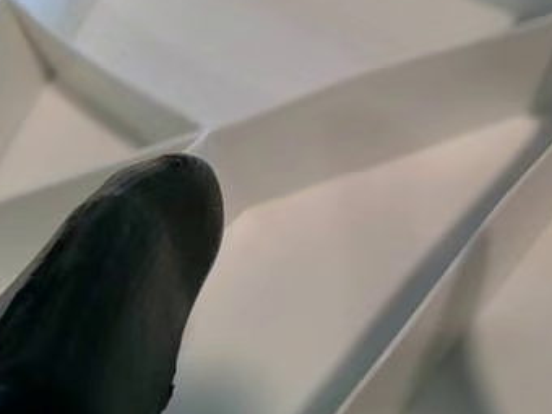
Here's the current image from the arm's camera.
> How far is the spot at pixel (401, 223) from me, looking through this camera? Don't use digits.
One hundred fifty-three millimetres.
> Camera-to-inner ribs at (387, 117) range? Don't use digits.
One hundred sixty-one millimetres.
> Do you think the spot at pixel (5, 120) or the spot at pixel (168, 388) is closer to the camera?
The spot at pixel (168, 388).
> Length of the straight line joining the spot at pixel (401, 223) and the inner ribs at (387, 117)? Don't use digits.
Twenty-seven millimetres.
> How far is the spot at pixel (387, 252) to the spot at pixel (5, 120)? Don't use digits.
One hundred seventeen millimetres.
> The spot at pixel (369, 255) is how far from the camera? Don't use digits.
One hundred fifty millimetres.
